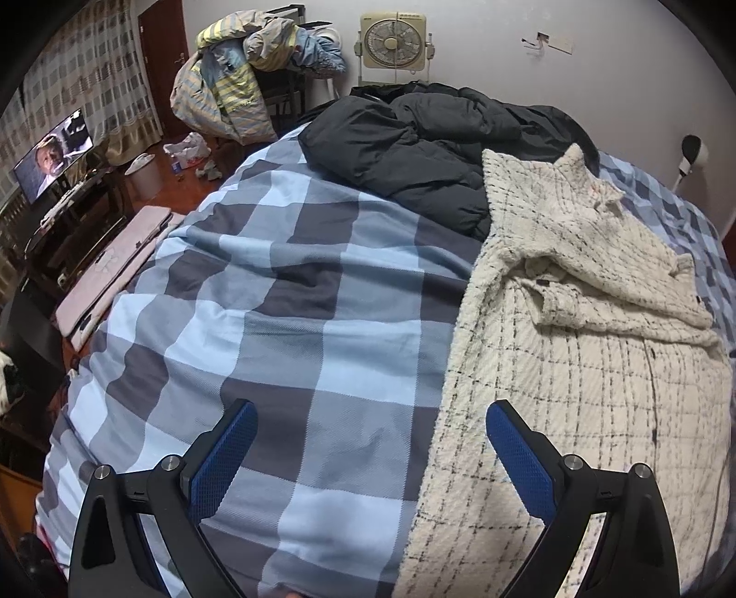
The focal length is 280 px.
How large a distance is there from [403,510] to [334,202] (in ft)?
1.154

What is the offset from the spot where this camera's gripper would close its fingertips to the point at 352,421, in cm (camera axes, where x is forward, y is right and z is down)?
(7.7, -1.6, 4.4)

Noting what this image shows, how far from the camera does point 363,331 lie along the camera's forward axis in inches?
9.38

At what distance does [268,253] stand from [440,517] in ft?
0.940

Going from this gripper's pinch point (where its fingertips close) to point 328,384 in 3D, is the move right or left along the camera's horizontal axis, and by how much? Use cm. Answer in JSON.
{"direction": "left", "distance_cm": 3.7}

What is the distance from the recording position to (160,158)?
1843 mm

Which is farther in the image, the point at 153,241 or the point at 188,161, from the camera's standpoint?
the point at 188,161

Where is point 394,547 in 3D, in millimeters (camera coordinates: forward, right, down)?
(151, 14, 160)

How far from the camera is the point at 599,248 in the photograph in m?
0.272

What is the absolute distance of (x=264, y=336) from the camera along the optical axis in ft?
0.798

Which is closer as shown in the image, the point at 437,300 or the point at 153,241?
the point at 437,300

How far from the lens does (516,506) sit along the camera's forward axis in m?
0.154

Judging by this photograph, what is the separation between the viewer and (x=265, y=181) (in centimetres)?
39.4

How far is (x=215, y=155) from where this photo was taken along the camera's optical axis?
1582mm

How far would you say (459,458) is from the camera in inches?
6.71

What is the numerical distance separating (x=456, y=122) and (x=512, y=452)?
485 millimetres

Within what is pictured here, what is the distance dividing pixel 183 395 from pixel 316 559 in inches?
7.15

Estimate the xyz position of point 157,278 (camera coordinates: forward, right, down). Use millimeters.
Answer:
(294, -287, -54)

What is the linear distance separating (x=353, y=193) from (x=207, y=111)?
4.024 ft

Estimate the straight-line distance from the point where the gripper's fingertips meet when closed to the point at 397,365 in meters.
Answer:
0.101

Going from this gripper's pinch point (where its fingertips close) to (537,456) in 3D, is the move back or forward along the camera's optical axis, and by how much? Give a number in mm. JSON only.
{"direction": "back", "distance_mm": 62}

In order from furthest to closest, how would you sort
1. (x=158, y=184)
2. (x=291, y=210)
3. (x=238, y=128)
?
(x=158, y=184)
(x=238, y=128)
(x=291, y=210)

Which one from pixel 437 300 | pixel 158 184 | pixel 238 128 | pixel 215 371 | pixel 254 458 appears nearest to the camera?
pixel 254 458

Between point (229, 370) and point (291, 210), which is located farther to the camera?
point (291, 210)

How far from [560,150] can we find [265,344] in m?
0.626

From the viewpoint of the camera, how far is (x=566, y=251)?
25.1cm

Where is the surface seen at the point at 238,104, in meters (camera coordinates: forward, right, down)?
(0.905, -0.620, -0.982)
